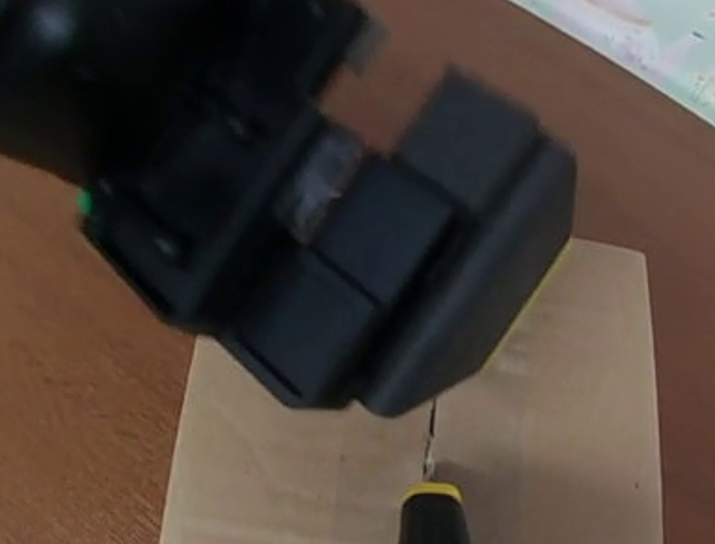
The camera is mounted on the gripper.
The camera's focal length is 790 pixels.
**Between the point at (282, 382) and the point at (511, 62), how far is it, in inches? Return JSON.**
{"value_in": 16.8}

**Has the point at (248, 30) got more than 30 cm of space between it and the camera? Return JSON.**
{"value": false}

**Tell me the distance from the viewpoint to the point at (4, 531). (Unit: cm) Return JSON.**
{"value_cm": 31.7}

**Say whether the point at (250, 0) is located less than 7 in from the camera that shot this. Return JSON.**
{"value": true}

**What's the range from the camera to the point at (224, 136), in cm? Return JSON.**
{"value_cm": 12.8}

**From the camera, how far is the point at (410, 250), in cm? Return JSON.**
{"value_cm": 12.9}

